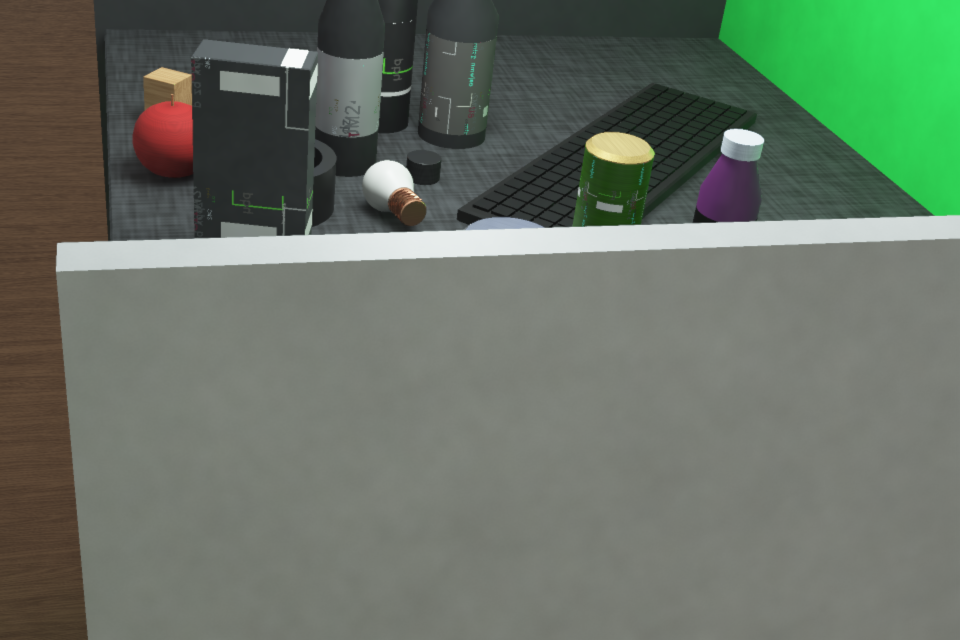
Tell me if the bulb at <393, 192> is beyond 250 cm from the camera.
no
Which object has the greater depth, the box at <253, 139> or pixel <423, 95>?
pixel <423, 95>
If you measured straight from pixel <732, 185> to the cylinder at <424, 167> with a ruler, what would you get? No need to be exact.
33 cm
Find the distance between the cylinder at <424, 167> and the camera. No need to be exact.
114 cm
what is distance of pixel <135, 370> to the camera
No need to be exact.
44 cm
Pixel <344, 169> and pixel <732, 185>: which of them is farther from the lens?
pixel <344, 169>
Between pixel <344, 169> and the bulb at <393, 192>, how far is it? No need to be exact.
11 cm
